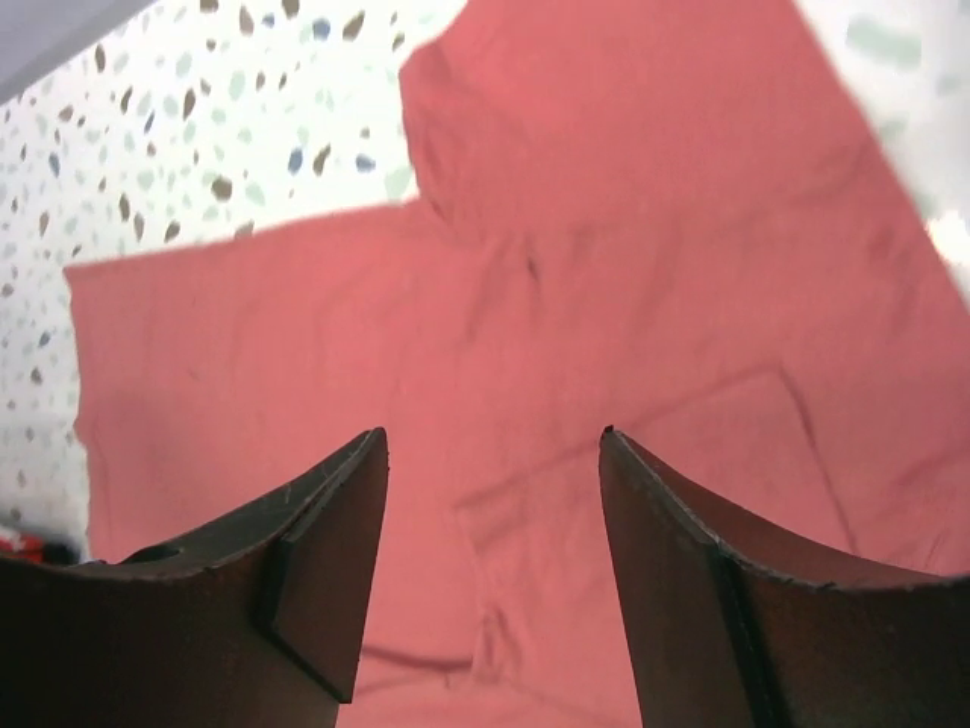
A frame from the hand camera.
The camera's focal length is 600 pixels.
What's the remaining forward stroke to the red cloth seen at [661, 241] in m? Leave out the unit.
0.150
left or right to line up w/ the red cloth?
right
